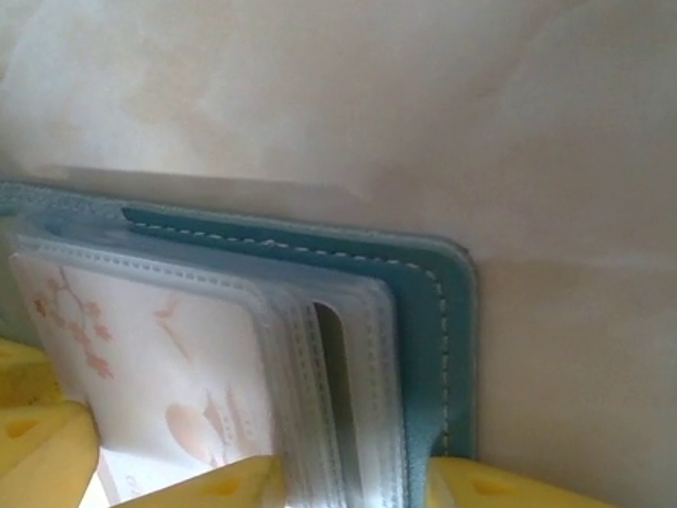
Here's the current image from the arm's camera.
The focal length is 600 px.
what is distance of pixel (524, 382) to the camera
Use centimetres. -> 8.0
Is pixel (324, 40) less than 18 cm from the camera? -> yep
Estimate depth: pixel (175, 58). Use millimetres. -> 84
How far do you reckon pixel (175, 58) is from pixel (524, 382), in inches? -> 2.6
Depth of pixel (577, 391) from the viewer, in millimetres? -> 76
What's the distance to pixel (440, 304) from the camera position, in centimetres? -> 7.8
